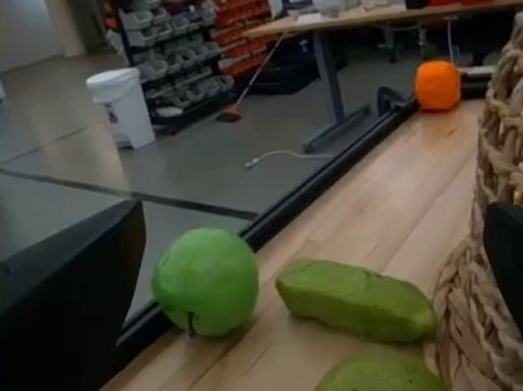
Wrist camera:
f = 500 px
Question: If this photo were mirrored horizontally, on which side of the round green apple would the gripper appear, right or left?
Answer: left

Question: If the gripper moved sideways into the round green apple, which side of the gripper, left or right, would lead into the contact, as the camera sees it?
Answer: left

